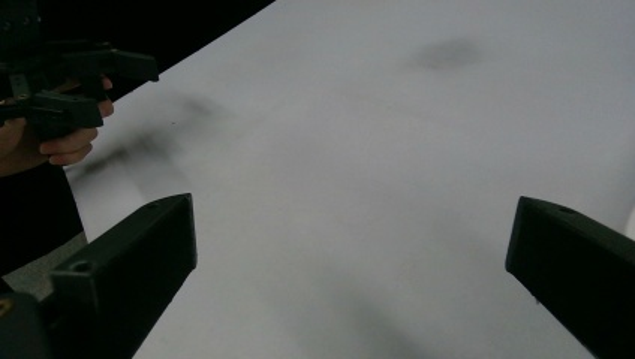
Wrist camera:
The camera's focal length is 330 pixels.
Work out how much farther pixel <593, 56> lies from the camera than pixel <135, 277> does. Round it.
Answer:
17 centimeters
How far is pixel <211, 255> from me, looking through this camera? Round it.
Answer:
23 centimeters
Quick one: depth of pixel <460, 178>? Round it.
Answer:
20 centimeters
